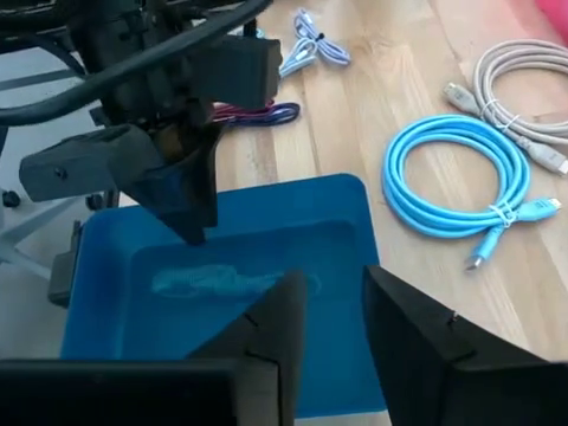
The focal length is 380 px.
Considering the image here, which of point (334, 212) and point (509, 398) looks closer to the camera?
point (509, 398)

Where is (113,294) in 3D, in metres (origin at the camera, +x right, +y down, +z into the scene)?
(-0.166, 0.079, 0.376)

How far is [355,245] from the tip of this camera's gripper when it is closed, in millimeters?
265

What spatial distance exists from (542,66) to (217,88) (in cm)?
41.0

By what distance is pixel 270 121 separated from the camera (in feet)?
1.499

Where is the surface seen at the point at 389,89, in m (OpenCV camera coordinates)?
(0.127, -0.148, 0.457)

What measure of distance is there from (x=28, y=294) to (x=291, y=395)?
161.8 cm

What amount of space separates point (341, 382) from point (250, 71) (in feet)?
0.815

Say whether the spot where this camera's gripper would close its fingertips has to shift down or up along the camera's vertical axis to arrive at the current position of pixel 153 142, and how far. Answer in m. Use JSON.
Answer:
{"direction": "up", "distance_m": 0.056}

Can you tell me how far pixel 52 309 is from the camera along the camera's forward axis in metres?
1.341

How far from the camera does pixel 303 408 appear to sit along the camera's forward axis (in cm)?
30.8

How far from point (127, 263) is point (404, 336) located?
37.2 centimetres

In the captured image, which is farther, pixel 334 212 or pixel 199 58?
pixel 334 212

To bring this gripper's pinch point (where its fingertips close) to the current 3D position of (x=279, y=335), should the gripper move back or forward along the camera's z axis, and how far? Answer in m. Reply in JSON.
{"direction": "back", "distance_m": 0.043}

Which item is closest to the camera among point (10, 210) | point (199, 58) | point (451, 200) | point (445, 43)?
point (199, 58)

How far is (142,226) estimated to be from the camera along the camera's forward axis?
381mm

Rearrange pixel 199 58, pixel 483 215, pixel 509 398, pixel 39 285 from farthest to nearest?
pixel 39 285, pixel 483 215, pixel 199 58, pixel 509 398

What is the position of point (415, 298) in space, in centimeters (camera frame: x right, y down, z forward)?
(2.8, 1.8, 8.1)

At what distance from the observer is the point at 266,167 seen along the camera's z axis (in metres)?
0.431

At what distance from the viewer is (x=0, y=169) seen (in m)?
1.699

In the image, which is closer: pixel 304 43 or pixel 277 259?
pixel 277 259

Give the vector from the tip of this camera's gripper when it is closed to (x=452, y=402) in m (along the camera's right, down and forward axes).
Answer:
(0.012, 0.009, -0.052)

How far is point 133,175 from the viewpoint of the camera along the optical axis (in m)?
0.177

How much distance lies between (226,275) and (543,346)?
0.280 meters

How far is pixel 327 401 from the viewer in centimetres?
30.7

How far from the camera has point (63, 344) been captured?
0.310 m
